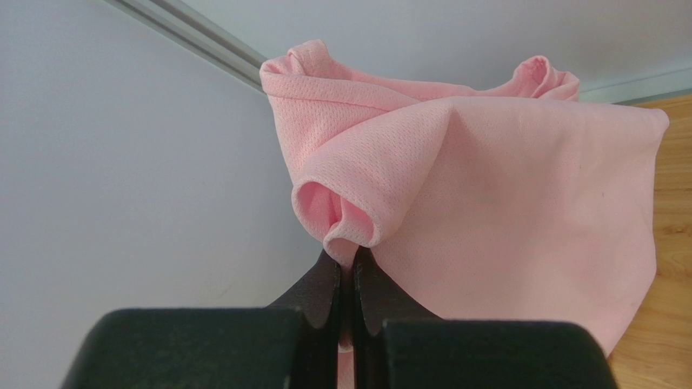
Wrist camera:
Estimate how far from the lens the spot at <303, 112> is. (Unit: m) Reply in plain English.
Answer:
The spot at <303, 112> sits 0.121 meters from the camera.
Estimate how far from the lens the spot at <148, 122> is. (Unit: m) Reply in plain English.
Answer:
The spot at <148, 122> sits 0.364 meters from the camera.
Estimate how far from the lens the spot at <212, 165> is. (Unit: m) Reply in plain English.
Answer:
The spot at <212, 165> sits 0.415 meters from the camera.
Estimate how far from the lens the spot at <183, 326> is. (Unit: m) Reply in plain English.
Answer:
The spot at <183, 326> sits 0.032 meters from the camera.
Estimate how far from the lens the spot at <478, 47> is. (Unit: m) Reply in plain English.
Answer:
The spot at <478, 47> sits 0.343 meters from the camera.
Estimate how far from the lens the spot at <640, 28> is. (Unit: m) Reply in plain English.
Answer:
The spot at <640, 28> sits 0.291 meters from the camera.
